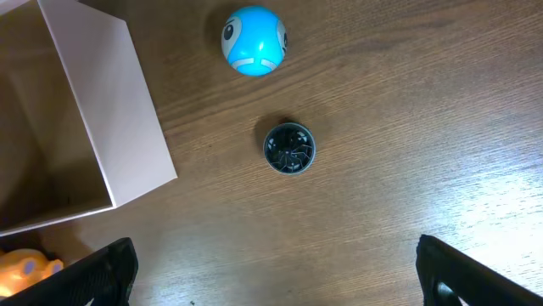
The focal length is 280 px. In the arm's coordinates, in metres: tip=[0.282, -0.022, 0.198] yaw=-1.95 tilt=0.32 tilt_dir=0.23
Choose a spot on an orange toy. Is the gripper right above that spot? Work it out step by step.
Orange toy: pixel (25, 266)
Where the gripper would land: (305, 157)
Offset right in the image: about -0.353 m
Offset up in the image: about -0.155 m
Image right, in the arm's axes = (cos(yaw), sin(yaw)) = (cos(-1.95), sin(-1.95)) = (-0.370, -0.929)
Image up, in the arm's axes = (-sin(yaw), cos(yaw)) = (0.929, -0.370)
Move = offset right * image right + offset up * image up = -0.353 * (-0.370, -0.929) + (-0.155) * (0.929, -0.370) = (-0.013, 0.385) m
Goal = tip + move = (0.282, -0.022) + (-0.013, 0.385) = (0.269, 0.363) m
Length of the move = sqrt((-0.013)^2 + 0.385^2) = 0.385 m
Lined up (within 0.02 m)? 0.385 >= 0.02, so no
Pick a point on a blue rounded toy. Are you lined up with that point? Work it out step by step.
Blue rounded toy: pixel (253, 42)
Where the gripper would land: (305, 157)
Offset right in the image: about -0.043 m
Offset up in the image: about 0.103 m
Image right, in the arm's axes = (cos(yaw), sin(yaw)) = (cos(-1.95), sin(-1.95)) = (-0.370, -0.929)
Image up, in the arm's axes = (-sin(yaw), cos(yaw)) = (0.929, -0.370)
Move = offset right * image right + offset up * image up = -0.043 * (-0.370, -0.929) + 0.103 * (0.929, -0.370) = (0.112, 0.002) m
Goal = tip + move = (0.282, -0.022) + (0.112, 0.002) = (0.394, -0.020) m
Length of the move = sqrt(0.112^2 + 0.002^2) = 0.112 m
Lined up (within 0.02 m)? 0.112 >= 0.02, so no
